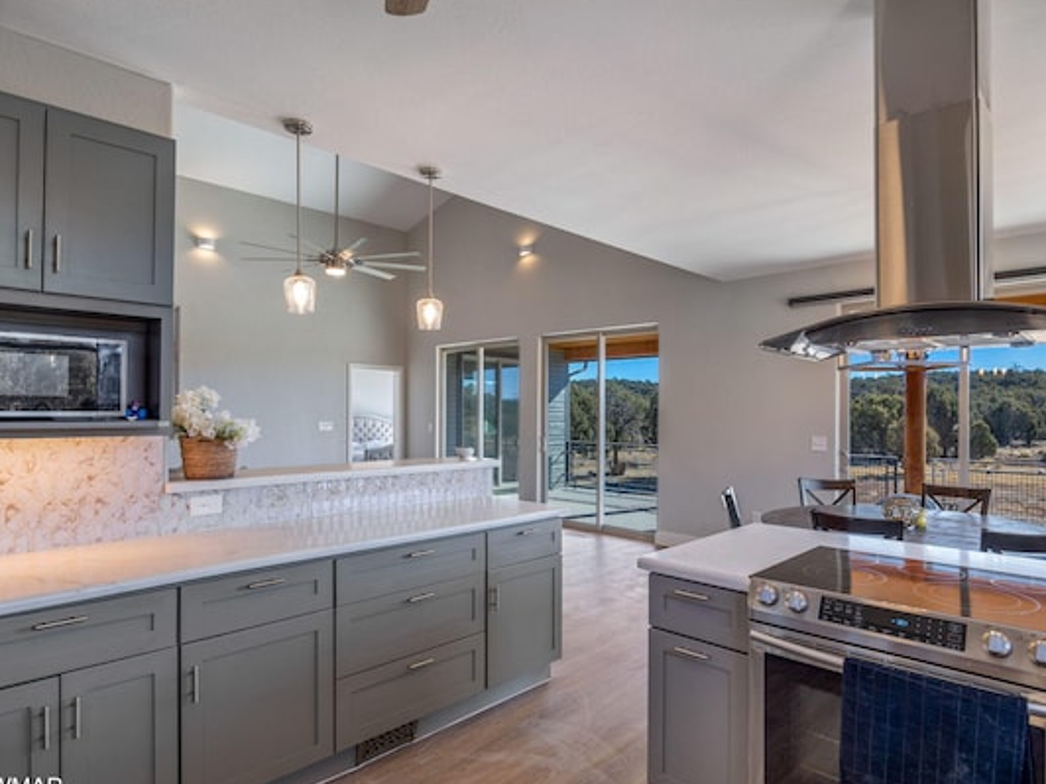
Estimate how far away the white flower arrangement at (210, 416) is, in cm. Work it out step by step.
Endpoints: (172, 410), (260, 429)
Physical size: about 39.7 cm
Apparent size = sqrt((260 - 172)^2 + (429 - 410)^2) = 90 px
Focal length: about 610 px
Depth = focal length * physical size / apparent size = 610 * 39.7 / 90 = 269.1 cm
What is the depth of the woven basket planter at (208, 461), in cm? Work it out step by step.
Endpoints: (181, 458), (237, 458)
Physical size: about 24.5 cm
Apparent size = 237 - 181 = 56 px
Depth = focal length * physical size / apparent size = 610 * 24.5 / 56 = 266.9 cm
